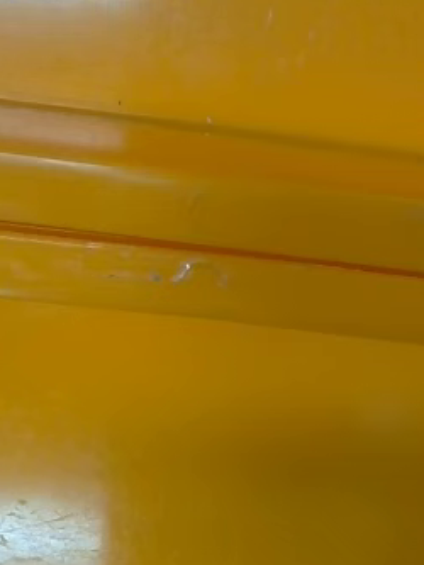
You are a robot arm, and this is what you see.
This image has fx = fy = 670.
The spot at pixel 116,387 sits 219mm from the camera.
From the look of it, the spot at pixel 36,51 is 191mm from the camera.
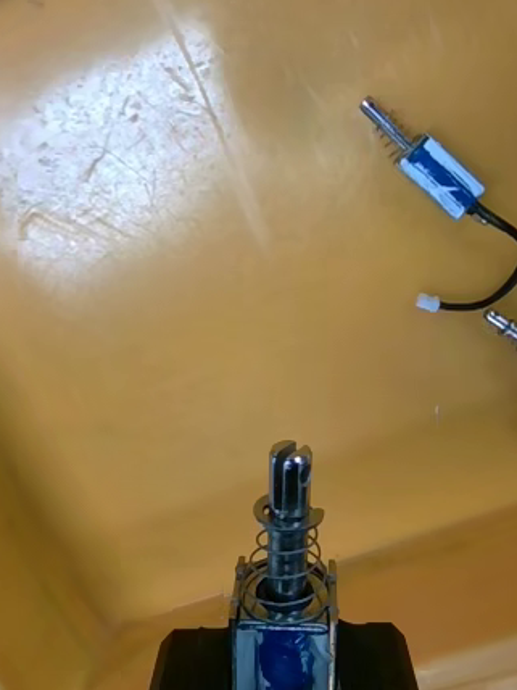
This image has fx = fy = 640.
The spot at pixel 2,613 sits 266mm from the camera.
From the look of it, the spot at pixel 498,469 is 270mm from the camera.
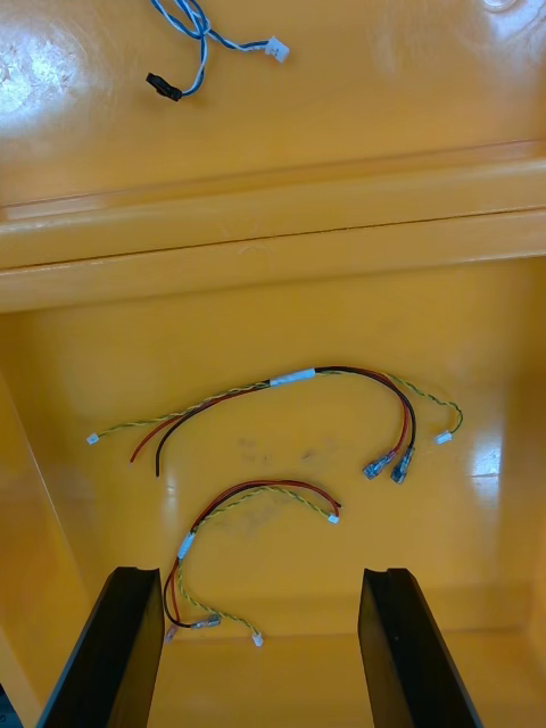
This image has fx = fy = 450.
The spot at pixel 105,527 sits 281mm from the camera.
From the look of it, the spot at pixel 369,290 is 214mm from the camera.
